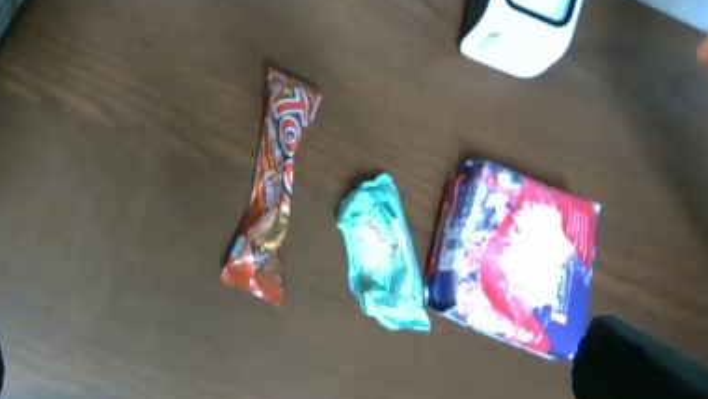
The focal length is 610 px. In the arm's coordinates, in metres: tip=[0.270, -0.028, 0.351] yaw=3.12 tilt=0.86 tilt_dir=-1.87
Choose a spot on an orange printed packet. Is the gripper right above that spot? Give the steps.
Orange printed packet: at (252, 271)
Where the gripper would land: (118, 356)
Offset right in the image ≈ 0.088 m
Offset up in the image ≈ 0.060 m
Image right, in the arm's axes = (cos(yaw), sin(yaw)) = (cos(3.12), sin(3.12)) = (-1.000, 0.022)
Image up, in the arm's axes = (-sin(yaw), cos(yaw)) = (-0.022, -1.000)
Move = offset right × image right + offset up × image up = 0.088 × (-1.000, 0.022) + 0.060 × (-0.022, -1.000) = (-0.089, -0.058) m
New position = tip + move = (0.270, -0.028) + (-0.089, -0.058) = (0.181, -0.086) m
Distance to move = √((-0.089)² + (-0.058)²) = 0.106 m
Lined up (within 0.02 m)? 0.106 ≥ 0.02, so no
